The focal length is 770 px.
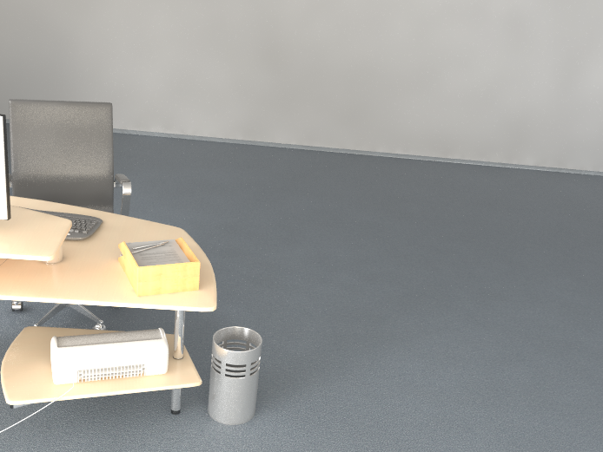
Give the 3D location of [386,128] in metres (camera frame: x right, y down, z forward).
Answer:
(0.80, -0.91, 7.25)

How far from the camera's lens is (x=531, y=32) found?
699cm

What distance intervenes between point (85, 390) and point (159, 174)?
339 cm

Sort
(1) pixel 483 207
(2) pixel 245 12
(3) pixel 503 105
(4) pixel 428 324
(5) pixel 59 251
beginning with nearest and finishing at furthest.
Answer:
(5) pixel 59 251 → (4) pixel 428 324 → (1) pixel 483 207 → (2) pixel 245 12 → (3) pixel 503 105

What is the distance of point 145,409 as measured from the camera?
3.32m

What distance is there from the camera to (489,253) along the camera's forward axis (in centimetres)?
537

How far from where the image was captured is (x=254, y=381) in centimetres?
326

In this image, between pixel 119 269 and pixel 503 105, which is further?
pixel 503 105

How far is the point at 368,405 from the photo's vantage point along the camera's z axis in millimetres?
3521

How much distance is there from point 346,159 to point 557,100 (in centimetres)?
208

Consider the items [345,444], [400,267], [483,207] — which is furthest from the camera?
[483,207]

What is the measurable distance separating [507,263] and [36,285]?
11.3ft

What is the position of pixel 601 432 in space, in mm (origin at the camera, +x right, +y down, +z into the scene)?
(1393, 959, 3510)

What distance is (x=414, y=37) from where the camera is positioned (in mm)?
6949

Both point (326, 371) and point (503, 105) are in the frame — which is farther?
point (503, 105)

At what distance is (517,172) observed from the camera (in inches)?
288

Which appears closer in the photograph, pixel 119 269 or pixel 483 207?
pixel 119 269

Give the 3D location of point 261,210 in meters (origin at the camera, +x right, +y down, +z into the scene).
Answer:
(-0.29, -0.11, 5.68)

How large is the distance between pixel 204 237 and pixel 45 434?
7.15 ft

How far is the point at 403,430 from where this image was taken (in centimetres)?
337

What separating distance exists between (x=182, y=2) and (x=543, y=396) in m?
4.62

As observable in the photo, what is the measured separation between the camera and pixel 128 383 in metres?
3.01

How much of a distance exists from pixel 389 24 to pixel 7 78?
3.40 meters
